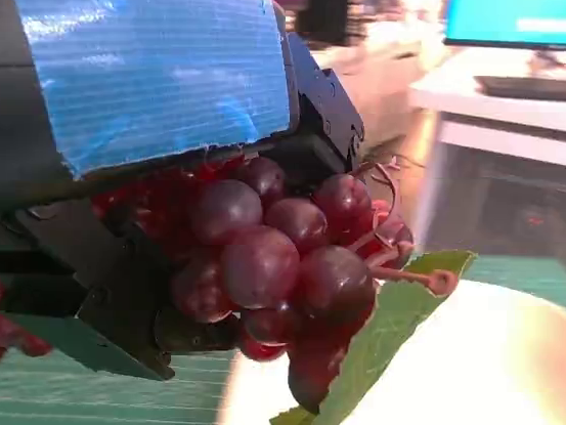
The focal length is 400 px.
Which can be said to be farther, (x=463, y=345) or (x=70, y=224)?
(x=463, y=345)

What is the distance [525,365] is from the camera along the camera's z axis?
0.908 feet

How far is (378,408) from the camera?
25.6 cm

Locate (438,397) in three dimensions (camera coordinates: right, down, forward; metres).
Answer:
(0.104, 0.124, 0.264)

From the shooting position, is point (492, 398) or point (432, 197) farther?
point (432, 197)

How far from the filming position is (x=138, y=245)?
86mm

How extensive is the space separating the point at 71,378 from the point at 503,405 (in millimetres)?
292

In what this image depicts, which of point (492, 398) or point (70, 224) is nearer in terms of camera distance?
point (70, 224)

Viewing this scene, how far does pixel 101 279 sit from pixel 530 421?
28.5 cm

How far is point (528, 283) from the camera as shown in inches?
15.46

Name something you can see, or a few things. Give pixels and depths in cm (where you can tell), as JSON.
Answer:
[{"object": "plate", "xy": [478, 386], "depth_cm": 27.2}, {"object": "grapes", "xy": [274, 263]}, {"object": "leaf", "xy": [376, 346]}]

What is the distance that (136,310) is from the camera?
85 mm

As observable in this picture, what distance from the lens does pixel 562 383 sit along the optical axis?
26.0 cm

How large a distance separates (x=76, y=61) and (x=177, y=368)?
0.274 meters

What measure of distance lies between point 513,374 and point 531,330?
0.034m

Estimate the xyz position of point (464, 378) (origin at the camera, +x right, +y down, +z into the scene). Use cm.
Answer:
(12.8, 11.7, 27.8)

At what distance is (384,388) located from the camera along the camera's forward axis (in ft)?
0.886

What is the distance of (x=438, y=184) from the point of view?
116.9cm
